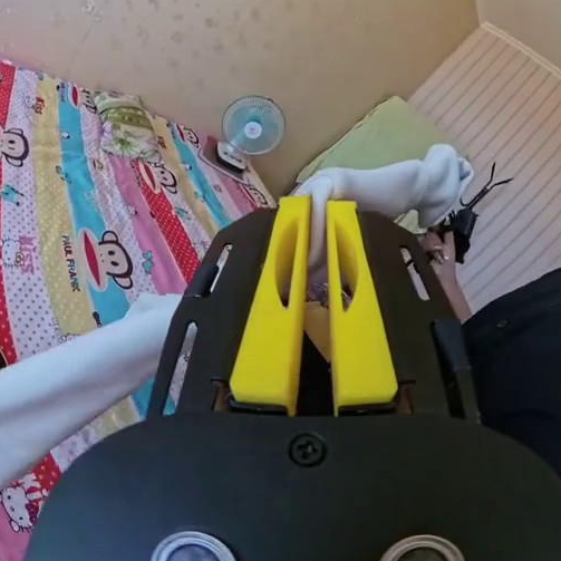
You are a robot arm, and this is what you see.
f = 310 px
Query: Camera distance of the spot at pixel column 458, row 125? Answer in centimetres. Reply in plain English.
Result: It's about 231.4 centimeters away.
Query: Identify whichever of the spot at pixel column 66, row 251 and the spot at pixel column 131, row 41 lies farther from the camera. Reply in plain English.
Result: The spot at pixel column 131, row 41 is deeper.
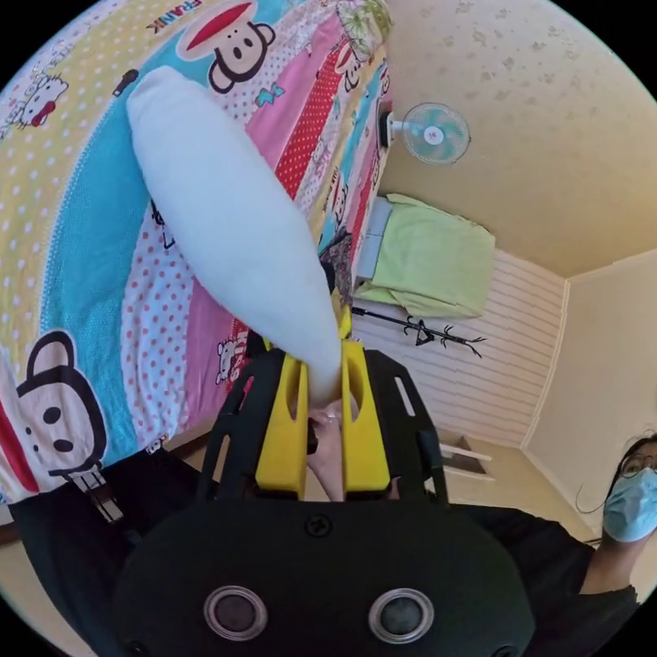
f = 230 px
Query: Camera distance of the spot at pixel column 204, row 317? Answer in centimetres. Reply in plain English.
Result: It's about 35.8 centimeters away.
Query: Identify whichever of the spot at pixel column 453, row 206 and the spot at pixel column 125, row 396 lies farther from the camera. Reply in plain English.
Result: The spot at pixel column 453, row 206 is deeper.
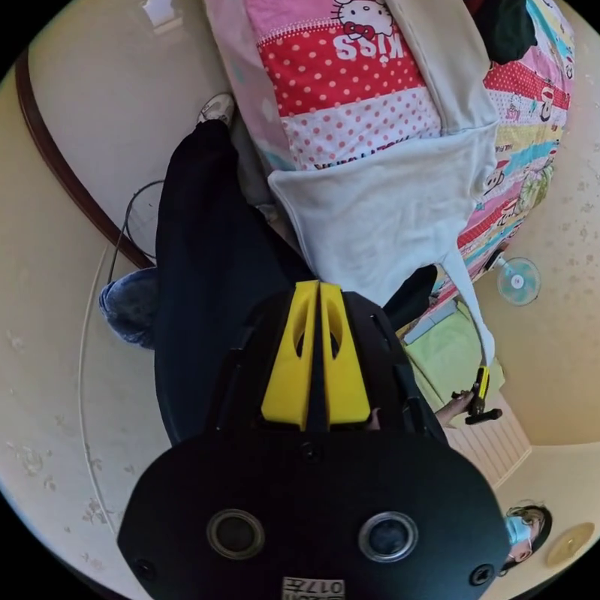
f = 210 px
Query: Camera distance of the spot at pixel column 326, row 128? Answer in centimetres. Reply in plain English.
Result: It's about 22.8 centimeters away.
Query: Identify whichever of the spot at pixel column 325, row 125 and the spot at pixel column 155, row 158 lies farther from the camera. Reply in plain English.
Result: The spot at pixel column 155, row 158 is deeper.
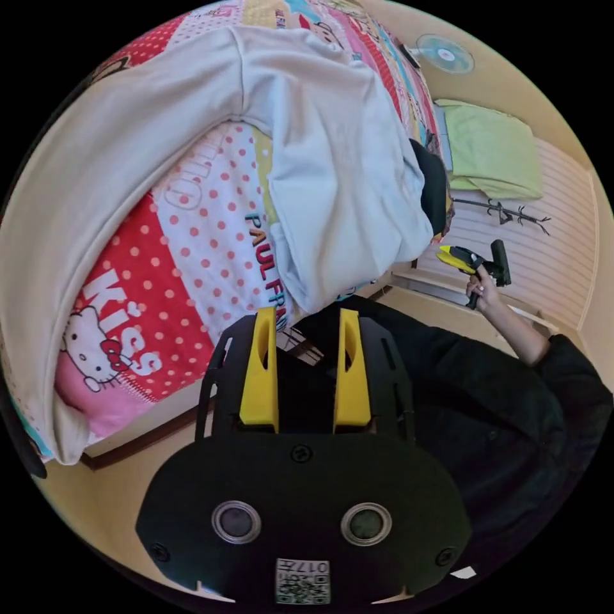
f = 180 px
Query: Camera distance of the spot at pixel column 412, row 267? Answer in centimetres. Reply in plain English.
Result: It's about 259.8 centimeters away.
Query: Identify whichever of the spot at pixel column 421, row 188 and the spot at pixel column 188, row 172 lies farther from the camera. Reply in plain English.
Result: The spot at pixel column 421, row 188 is deeper.
